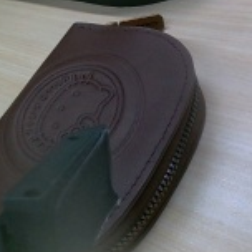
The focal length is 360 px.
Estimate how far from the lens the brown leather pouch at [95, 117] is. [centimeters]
I'd say 15.5 cm.

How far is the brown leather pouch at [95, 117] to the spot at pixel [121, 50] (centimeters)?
Straight line: 3.5 cm.

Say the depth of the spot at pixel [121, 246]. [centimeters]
13.8 cm.

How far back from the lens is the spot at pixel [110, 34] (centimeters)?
Depth: 17.7 cm.

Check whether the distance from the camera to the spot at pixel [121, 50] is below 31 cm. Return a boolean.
true

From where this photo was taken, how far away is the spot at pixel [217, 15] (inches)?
Close to 7.4 in.

